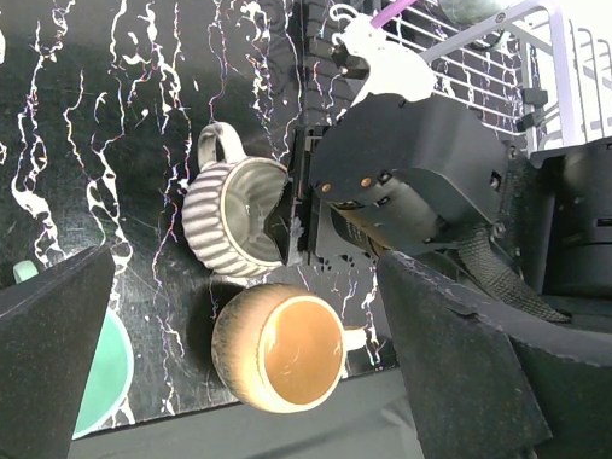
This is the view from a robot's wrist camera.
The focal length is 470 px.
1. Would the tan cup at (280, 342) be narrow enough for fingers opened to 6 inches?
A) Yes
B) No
A
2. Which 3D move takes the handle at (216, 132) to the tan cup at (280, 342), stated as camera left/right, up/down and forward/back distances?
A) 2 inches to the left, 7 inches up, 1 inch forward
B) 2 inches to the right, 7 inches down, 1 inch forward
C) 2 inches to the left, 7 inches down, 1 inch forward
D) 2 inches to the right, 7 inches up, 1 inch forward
B
